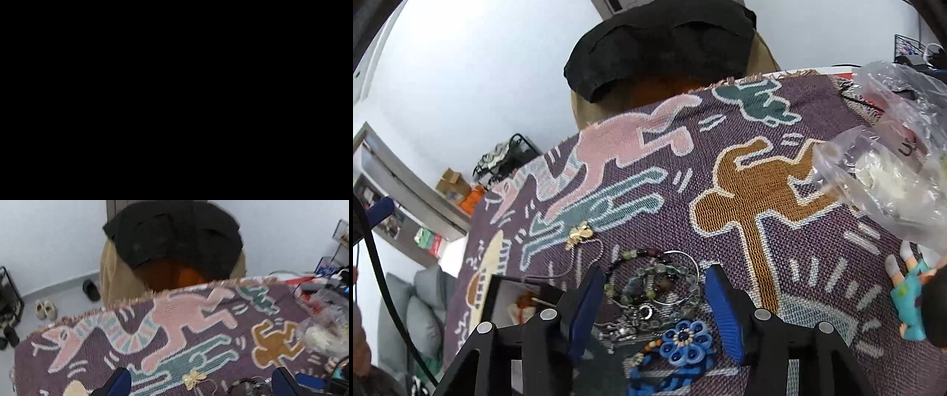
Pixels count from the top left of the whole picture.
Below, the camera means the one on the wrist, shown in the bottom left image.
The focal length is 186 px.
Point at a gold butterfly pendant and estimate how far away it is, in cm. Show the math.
Location: (194, 377)
Opposite edges: (184, 384), (201, 372)
Size in pixels = sqrt((201 - 184)^2 + (384 - 372)^2) = 21 px
Real size: about 3.7 cm
Distance from the camera = focal length * real size / size in pixels = 186 * 3.7 / 21 = 32.8 cm
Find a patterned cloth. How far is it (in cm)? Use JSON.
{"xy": [93, 349], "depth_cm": 32.3}
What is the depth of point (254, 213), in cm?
106.3
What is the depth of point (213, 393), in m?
0.31
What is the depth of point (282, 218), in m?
0.89
